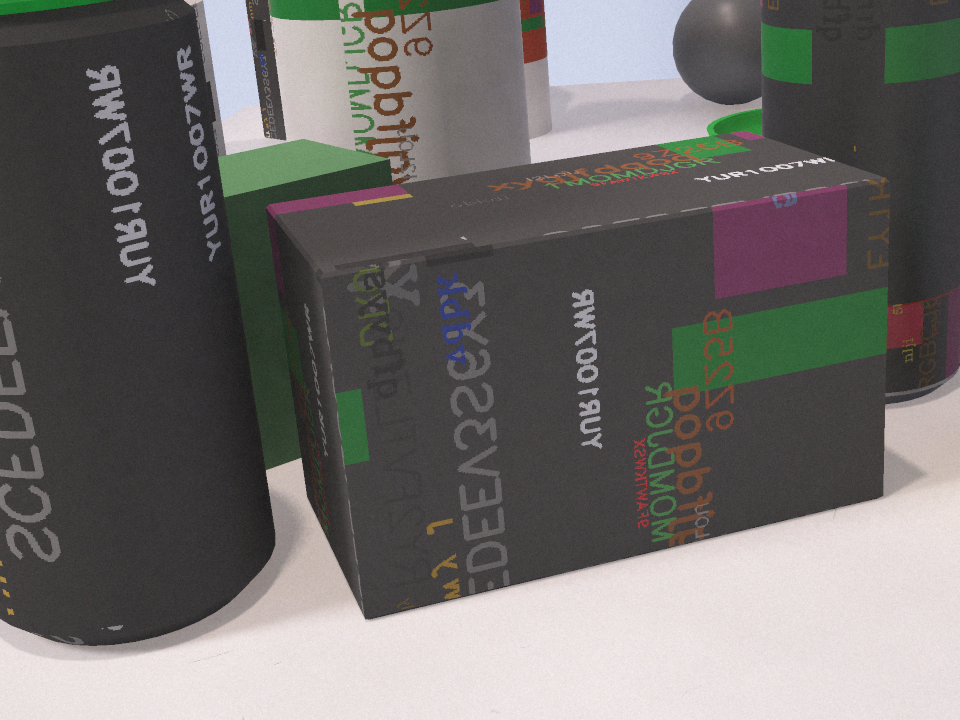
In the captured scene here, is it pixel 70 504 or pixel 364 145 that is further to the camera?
pixel 364 145

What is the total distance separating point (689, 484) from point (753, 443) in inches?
0.67

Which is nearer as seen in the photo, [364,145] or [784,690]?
[784,690]

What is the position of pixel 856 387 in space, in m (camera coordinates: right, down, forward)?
(0.084, 0.006, 0.306)

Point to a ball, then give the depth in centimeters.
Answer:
(720, 49), 73.5 centimeters

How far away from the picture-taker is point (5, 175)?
0.804 ft

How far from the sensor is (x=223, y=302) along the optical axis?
0.916 ft

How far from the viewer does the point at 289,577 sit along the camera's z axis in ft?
1.008

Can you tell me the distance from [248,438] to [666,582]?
0.308ft

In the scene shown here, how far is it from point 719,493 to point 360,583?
82 millimetres

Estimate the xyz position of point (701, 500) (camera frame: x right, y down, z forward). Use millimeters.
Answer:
(49, 31, 303)

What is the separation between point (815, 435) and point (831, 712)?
0.257 feet

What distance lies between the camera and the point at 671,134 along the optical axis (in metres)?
0.714

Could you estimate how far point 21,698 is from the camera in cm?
27.1

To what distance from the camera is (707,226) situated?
282mm

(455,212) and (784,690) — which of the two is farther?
(455,212)

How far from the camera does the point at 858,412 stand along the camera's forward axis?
308mm

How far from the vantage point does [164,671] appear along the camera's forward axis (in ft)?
0.904
